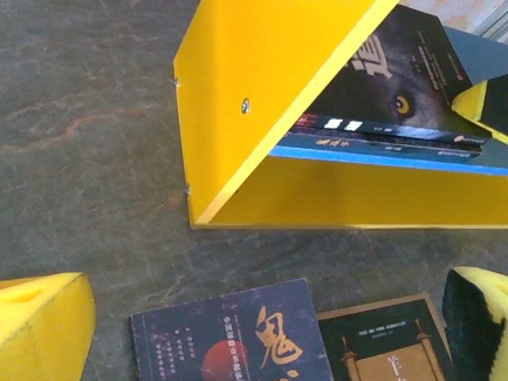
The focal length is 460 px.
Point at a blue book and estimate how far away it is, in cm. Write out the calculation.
Position in the image: (254, 341)
Opposite edges: (140, 378), (320, 340)
Apparent size = √((320 − 140)² + (378 − 340)²) = 184 px
Physical size ≈ 14.5 cm
Depth = focal length × physical size ÷ apparent size = 460 × 14.5 ÷ 184 = 36.2 cm
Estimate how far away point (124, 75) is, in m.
0.478
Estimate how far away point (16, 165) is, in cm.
37.5
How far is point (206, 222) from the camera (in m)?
0.409
